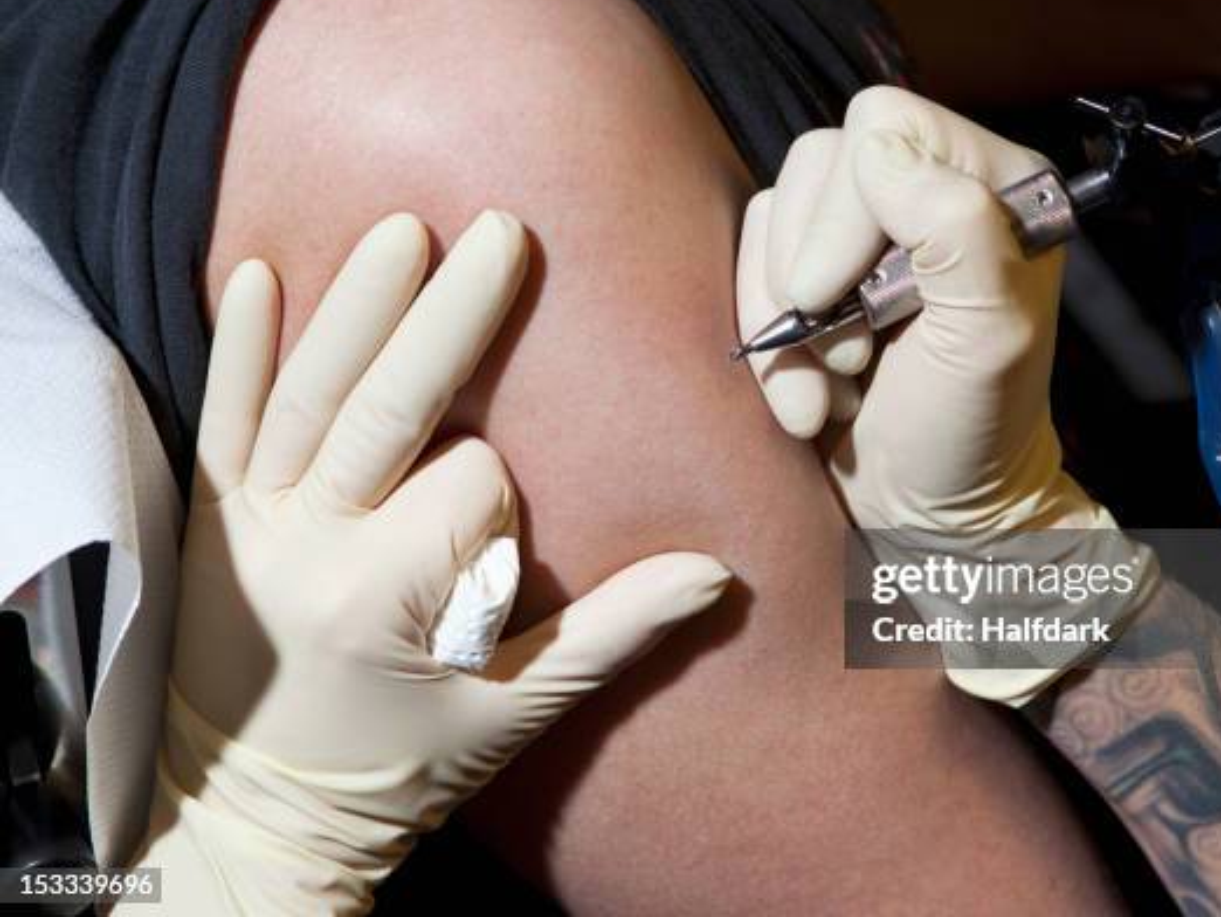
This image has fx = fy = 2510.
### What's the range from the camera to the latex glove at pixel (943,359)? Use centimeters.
about 61.8cm

